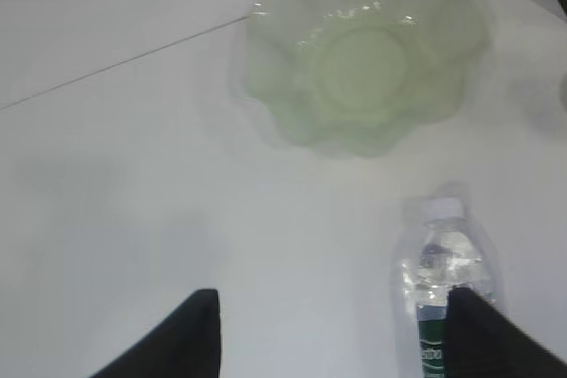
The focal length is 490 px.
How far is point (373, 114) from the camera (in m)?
0.471
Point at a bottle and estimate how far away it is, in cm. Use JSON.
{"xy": [452, 260], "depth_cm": 42.3}
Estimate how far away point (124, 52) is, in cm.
54.8
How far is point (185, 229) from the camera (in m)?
0.478
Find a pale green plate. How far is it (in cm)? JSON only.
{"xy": [363, 54], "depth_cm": 49.0}
